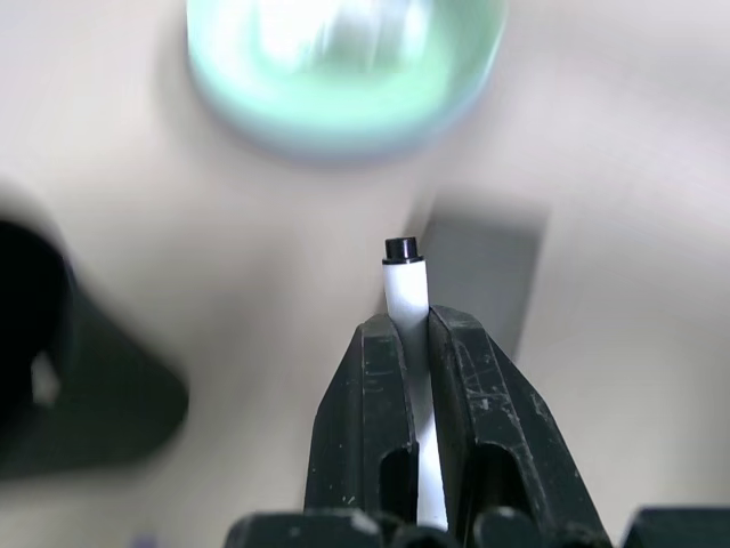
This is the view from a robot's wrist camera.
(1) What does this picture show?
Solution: A black gripper holds a white, pen-like object with a black tip above a pale surface with a few blurry objects on it.
(2) Determine whether the surface at (645, 151) is positioned farther from the camera than the surface at (399, 380).
Solution: yep
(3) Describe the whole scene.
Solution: Two black gripper fingers hold a slim white object with a black end, like a marker. Behind it, out of focus on a pale surface, are a light green round object at the top, a dark cup-like container on the left and a flat grey rectangular shape.
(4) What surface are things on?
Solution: A plain, pale surface
(5) For this image, determine the depth of the black-capped marker at (406, 284).
Solution: approx. 9.4 centimetres
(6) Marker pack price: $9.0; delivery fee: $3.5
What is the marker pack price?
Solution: $9.0
(7) Not the pixel distance, the real one: how far is the surface at (655, 195) from the surface at (528, 450)?
Solution: approx. 27.7 centimetres
